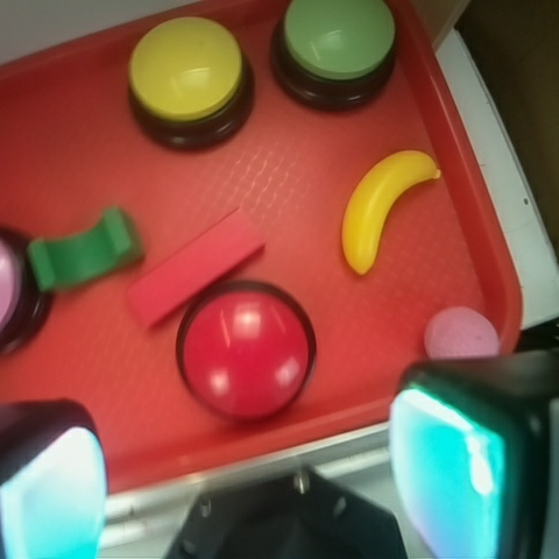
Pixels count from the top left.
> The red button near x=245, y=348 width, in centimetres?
That'd be about 8.4 centimetres.
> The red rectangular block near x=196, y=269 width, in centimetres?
That'd be about 3.0 centimetres.
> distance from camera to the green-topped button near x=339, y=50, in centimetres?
I'd say 23.8 centimetres.
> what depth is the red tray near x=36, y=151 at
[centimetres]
It's 27.0 centimetres away.
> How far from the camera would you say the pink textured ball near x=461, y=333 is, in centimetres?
I'd say 22.5 centimetres.
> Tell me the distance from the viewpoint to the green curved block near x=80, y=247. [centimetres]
Roughly 25.0 centimetres.
